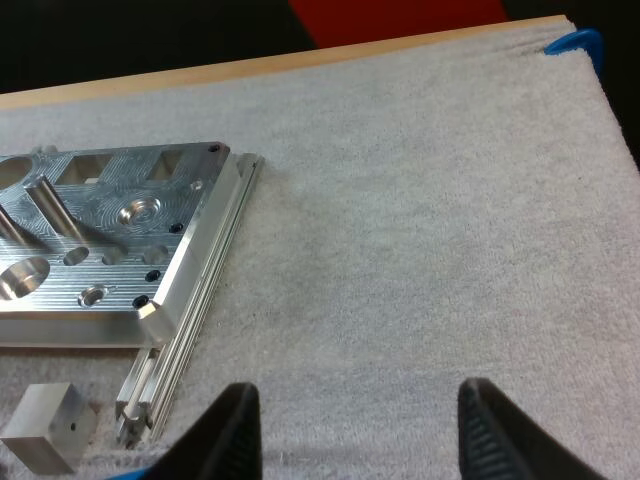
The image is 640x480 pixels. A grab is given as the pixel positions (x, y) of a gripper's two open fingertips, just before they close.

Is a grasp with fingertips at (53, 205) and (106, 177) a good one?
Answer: No

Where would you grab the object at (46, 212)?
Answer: [[13, 232], [94, 193]]

